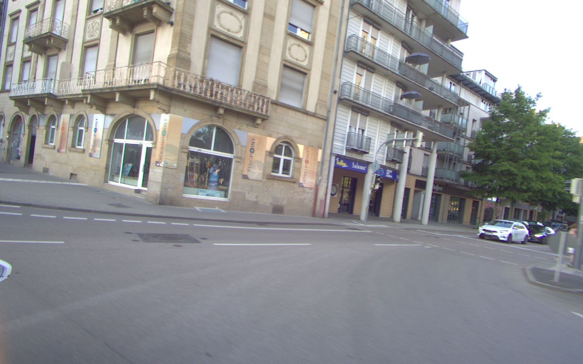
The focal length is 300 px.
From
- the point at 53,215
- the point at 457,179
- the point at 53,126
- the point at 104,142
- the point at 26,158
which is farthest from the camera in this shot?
the point at 457,179

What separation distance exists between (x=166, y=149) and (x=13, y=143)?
18558mm

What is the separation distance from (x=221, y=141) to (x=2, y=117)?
18.2m

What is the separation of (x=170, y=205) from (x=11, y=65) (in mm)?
21400

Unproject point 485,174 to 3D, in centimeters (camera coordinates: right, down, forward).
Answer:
(1948, -148, 3028)

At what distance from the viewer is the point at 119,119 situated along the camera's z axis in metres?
14.9

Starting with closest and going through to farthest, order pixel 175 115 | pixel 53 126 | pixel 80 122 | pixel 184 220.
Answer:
pixel 184 220 → pixel 175 115 → pixel 80 122 → pixel 53 126

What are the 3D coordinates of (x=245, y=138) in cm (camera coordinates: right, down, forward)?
(-233, -245, 1475)

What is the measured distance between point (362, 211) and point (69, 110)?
19.0 metres

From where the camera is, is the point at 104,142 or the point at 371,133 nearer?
the point at 104,142

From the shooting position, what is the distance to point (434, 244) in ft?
42.5

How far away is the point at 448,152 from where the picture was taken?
30.3 m

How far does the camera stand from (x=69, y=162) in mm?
17136

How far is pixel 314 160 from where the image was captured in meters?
17.2

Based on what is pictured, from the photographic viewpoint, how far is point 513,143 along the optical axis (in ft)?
89.4

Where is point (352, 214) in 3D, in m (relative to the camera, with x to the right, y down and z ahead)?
(4.86, 1.88, 24.51)

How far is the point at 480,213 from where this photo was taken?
38.0m

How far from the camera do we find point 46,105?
62.8 ft

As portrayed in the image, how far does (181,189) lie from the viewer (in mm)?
13262

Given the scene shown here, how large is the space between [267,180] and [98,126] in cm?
924

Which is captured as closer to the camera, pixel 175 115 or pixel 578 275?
pixel 578 275

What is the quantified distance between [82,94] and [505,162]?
107ft

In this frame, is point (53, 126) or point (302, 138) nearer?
point (302, 138)
